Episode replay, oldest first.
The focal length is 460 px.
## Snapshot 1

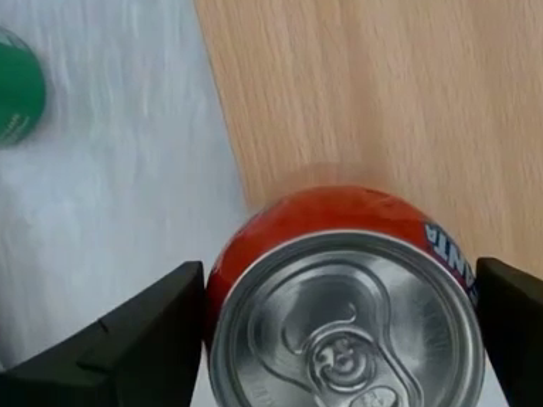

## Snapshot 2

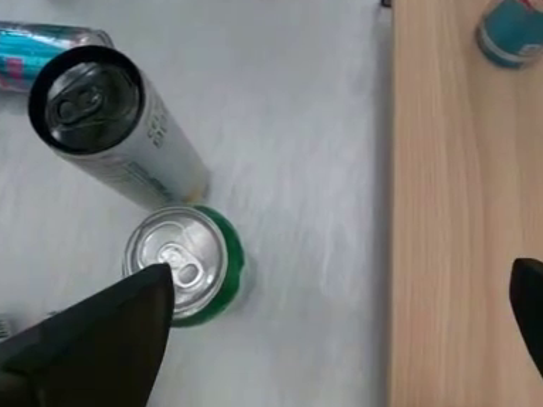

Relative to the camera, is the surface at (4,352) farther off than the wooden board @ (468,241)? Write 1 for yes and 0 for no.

0

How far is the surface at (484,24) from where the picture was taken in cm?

31.5 centimetres.

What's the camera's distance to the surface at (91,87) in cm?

21.9 centimetres.

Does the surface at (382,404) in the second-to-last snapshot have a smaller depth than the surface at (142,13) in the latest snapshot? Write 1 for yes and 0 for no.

1

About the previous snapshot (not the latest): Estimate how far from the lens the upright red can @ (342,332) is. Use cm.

9.0 centimetres.

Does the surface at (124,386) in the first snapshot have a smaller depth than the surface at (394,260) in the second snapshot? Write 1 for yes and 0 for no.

1

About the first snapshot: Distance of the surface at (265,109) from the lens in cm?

20.9 centimetres.

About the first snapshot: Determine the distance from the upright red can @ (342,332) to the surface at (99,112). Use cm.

21.9 centimetres.

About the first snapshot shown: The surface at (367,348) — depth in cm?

9.0 centimetres.

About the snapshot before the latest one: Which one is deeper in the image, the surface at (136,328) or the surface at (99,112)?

The surface at (99,112).

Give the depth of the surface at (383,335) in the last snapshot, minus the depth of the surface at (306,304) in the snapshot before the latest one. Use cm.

24.0 centimetres.

